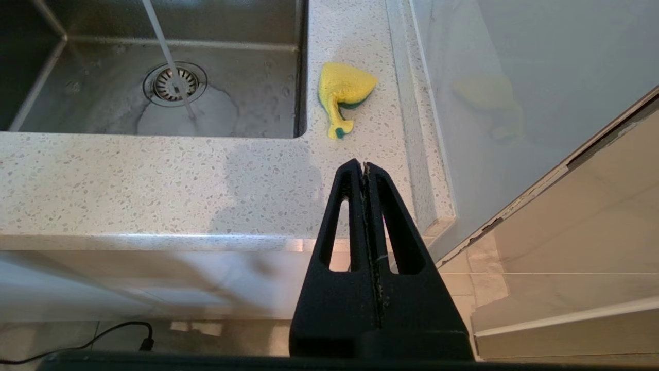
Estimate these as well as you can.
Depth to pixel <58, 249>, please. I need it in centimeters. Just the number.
28.9

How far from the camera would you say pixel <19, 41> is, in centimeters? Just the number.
55.4

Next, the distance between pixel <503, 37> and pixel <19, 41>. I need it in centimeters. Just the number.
73.7

